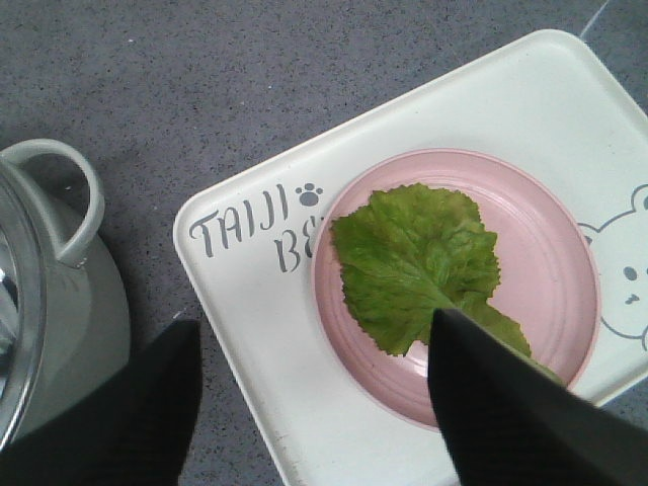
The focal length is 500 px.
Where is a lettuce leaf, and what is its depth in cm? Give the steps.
Position in the image: (415, 248)
Edges: (345, 294), (498, 264)
Size in pixels = √((498 − 345)² + (294 − 264)²) = 156 px
Real size ≈ 11.4 cm
Distance = focal length × real size / size in pixels = 500 × 11.4 / 156 = 36.5 cm
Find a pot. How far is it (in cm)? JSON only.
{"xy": [64, 308], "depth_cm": 25.1}
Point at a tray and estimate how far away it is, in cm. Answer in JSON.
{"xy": [539, 105], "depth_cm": 41.6}
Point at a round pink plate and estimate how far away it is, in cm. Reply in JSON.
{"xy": [548, 291], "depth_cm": 37.1}
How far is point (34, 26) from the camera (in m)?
0.450
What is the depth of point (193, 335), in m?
0.109
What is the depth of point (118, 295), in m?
0.322
